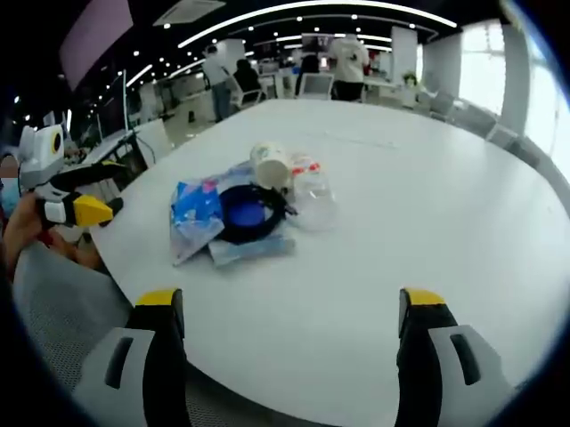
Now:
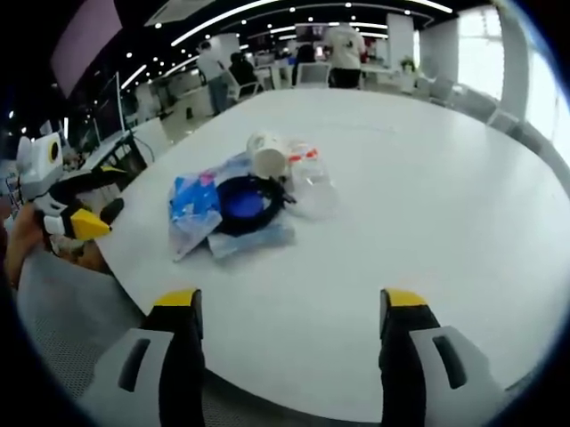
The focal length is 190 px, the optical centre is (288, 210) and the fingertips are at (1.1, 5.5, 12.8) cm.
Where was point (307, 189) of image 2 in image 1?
[309, 201]
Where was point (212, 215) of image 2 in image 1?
[215, 223]
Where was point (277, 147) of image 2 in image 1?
[281, 158]
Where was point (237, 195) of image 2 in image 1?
[239, 203]
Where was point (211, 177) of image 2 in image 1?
[213, 184]
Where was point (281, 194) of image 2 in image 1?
[283, 205]
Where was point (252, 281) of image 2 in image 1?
[253, 289]
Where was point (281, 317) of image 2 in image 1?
[281, 325]
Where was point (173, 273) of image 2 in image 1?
[172, 277]
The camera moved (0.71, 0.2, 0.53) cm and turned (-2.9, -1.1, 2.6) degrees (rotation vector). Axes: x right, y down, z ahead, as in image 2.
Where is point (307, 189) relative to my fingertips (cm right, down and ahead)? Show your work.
Match in image 1: (309, 201)
Lens distortion: small
With the camera's turn undone = (309, 201) rotated by (2.9, 1.1, -2.6) degrees = (312, 190)
Disparity in x = 312 - 307 = 5 px, too small to triangulate
Estimated depth ~ 25.3 cm
Right of the camera = (x - centre x) * depth / focal length = (307 - 288) * 25.3 / 190 = 2.5 cm
Down from the camera = (y - centre y) * depth / focal length = (189 - 210) * 25.3 / 190 = -2.8 cm
From the fingertips = (right, down, depth) - fingertips = (2.5, -2.8, 25.3) - (1.1, 5.5, 12.8) = (1.4, -8.3, 12.5) cm
Would closing now pinch that exact spot? no
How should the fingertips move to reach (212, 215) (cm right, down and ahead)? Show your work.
Match in image 1: (215, 223)
Lens distortion: small
With the camera's turn undone = (215, 223) rotated by (2.9, 1.1, -2.6) degrees = (220, 216)
Disparity in x = 220 - 212 = 8 px, too small to triangulate
Estimated depth ~ 22.0 cm
Right of the camera ~ -9.3 cm
Down from the camera ~ 0.7 cm
From the fingertips = (right, down, depth) - fingertips = (-9.3, 0.7, 22.0) - (1.1, 5.5, 12.8) = (-10.4, -4.8, 9.2) cm
Would closing now pinch that exact spot? no
